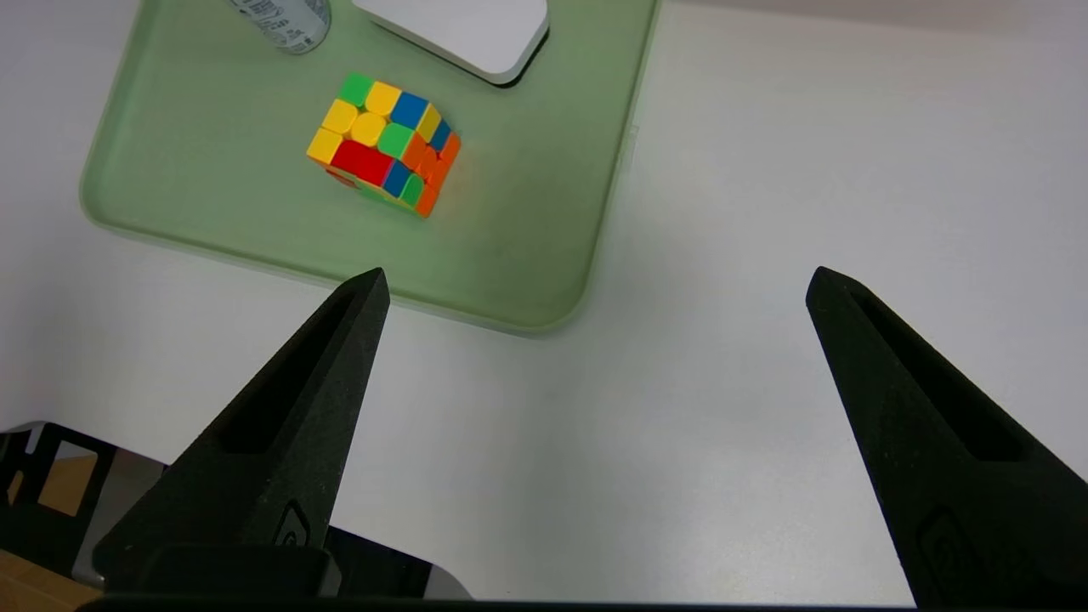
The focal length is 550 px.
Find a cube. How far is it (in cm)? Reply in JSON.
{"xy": [387, 143], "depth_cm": 29.9}
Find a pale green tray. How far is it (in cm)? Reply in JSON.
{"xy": [201, 179], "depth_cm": 38.8}
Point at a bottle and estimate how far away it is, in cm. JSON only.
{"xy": [300, 26], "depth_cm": 36.5}
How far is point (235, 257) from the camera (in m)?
0.371
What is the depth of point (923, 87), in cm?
30.7
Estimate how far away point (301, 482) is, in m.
0.078
